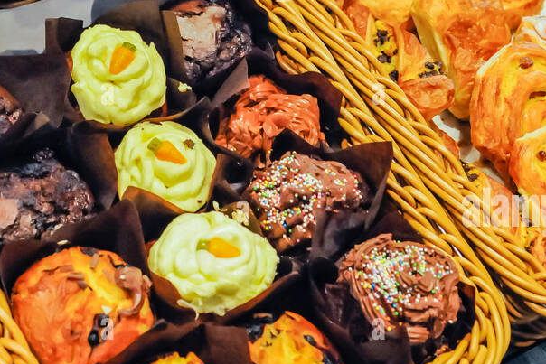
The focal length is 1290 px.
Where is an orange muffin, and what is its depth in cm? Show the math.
Position in the image: (80, 308)
Edge pixels: (16, 322), (147, 293)
Size in pixels = √((147 − 16)² + (322 − 293)²) = 134 px
True size ≈ 8.0 cm
Distance from the camera = focal length × true size ÷ size in pixels = 1290 × 8.0 ÷ 134 = 77.0 cm
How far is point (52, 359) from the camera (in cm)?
75.5
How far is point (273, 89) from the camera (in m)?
0.915
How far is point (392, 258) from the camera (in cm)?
81.4
